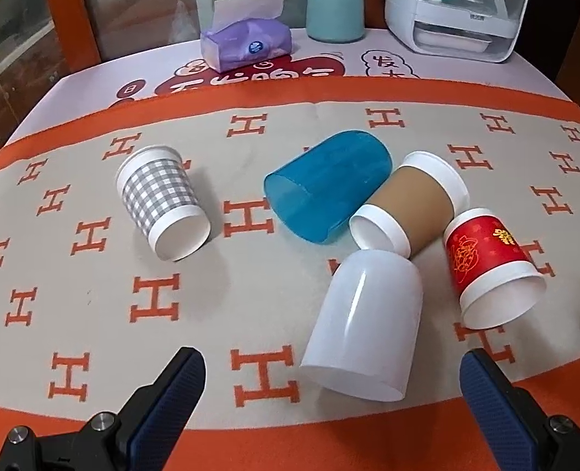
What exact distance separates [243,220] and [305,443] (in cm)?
19.7

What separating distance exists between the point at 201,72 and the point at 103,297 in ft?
1.349

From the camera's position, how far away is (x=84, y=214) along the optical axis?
1.088 ft

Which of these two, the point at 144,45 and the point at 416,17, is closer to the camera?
the point at 416,17

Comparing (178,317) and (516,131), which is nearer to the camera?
(178,317)

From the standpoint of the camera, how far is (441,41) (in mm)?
512

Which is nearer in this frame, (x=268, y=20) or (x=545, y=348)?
(x=545, y=348)

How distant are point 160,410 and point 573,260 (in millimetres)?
374

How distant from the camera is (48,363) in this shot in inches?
9.08

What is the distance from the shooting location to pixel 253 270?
0.277 metres

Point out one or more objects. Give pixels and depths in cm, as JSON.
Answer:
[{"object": "orange-and-beige cloth", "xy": [55, 306], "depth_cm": 26.5}, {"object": "grey checked cup", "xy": [160, 204], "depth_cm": 25.3}, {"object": "brown-sleeved cup", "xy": [418, 204], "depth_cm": 24.0}, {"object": "pale teal jar", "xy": [336, 8], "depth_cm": 50.8}, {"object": "purple tissue pack", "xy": [248, 44], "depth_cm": 48.4}, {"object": "red cup", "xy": [487, 261], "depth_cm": 20.3}]

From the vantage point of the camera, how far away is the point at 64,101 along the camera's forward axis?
536 millimetres

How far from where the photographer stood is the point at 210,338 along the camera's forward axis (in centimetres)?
24.3

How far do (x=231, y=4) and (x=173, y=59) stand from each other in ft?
0.655

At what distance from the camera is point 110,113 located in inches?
18.21

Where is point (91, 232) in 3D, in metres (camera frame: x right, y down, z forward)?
(-0.210, -0.006, 0.315)

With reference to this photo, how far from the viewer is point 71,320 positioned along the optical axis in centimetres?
25.5

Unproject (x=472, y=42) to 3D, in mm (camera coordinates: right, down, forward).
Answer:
(333, -380, 504)
